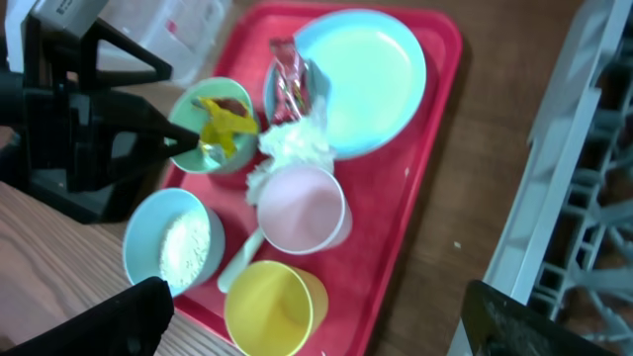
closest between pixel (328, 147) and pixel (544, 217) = pixel (544, 217)
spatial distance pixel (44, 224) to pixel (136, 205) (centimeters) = 18.7
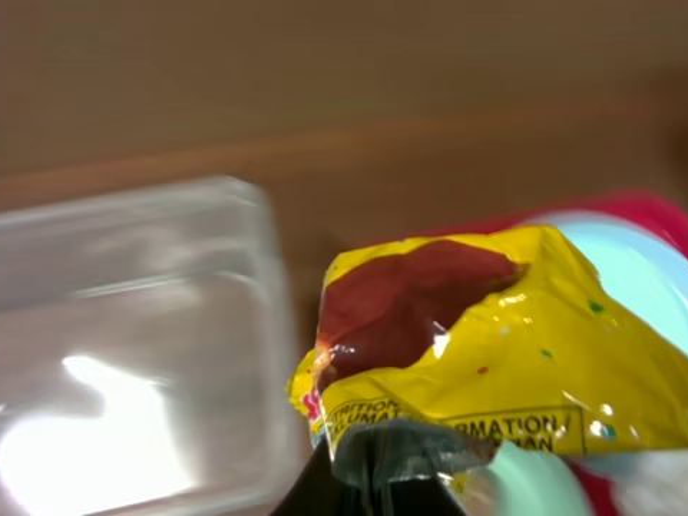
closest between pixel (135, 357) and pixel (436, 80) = pixel (135, 357)
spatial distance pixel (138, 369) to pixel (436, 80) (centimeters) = 33.4
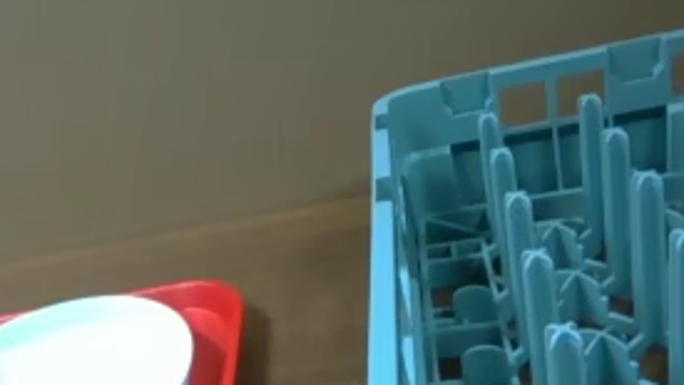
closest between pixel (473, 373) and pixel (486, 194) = pixel (473, 373)
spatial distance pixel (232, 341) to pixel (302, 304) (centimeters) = 6.9
